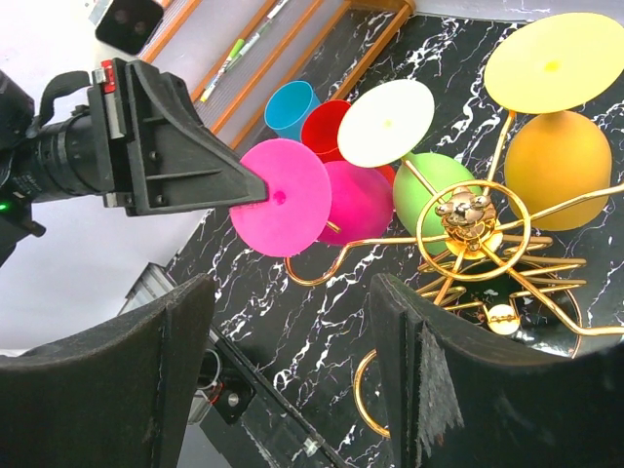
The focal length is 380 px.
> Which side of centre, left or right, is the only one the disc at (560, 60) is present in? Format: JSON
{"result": "right"}
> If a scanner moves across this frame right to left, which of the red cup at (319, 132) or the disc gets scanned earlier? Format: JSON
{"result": "the disc"}
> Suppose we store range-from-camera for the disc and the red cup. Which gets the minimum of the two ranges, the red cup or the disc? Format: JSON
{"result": "the disc"}
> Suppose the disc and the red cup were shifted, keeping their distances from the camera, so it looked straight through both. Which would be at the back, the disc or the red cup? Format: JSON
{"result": "the red cup"}
